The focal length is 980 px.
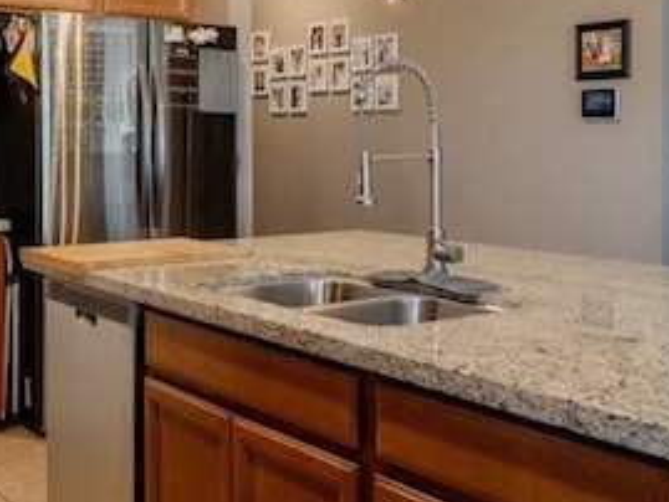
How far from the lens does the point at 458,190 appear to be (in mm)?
5422

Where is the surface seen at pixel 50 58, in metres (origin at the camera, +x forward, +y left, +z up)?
(4.13, 1.16, 0.80)

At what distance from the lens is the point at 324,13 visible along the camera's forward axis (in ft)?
21.0

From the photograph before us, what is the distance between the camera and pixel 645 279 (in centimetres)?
232

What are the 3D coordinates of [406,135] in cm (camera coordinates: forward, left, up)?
(585, -44, 69)

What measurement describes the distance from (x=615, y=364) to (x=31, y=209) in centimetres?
321

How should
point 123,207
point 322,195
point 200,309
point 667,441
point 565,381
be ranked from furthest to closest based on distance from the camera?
point 322,195 > point 123,207 > point 200,309 > point 565,381 > point 667,441

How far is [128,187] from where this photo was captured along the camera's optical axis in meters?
4.31

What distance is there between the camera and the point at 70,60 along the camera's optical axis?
4161 mm

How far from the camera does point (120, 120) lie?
4272mm

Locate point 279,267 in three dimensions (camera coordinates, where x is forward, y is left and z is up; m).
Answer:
(2.66, 0.14, -0.04)

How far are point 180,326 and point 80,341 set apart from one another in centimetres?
58

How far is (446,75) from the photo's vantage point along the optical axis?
546 centimetres

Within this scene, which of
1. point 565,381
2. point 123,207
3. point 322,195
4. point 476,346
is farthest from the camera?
point 322,195

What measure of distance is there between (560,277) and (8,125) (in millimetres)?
2813

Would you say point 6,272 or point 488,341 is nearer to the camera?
point 488,341

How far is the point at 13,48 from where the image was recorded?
13.8 ft

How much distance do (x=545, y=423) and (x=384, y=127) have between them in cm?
482

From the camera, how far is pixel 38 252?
304 centimetres

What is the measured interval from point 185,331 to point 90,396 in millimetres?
577

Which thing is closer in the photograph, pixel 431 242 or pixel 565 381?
pixel 565 381

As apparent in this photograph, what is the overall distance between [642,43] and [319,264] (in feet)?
7.89
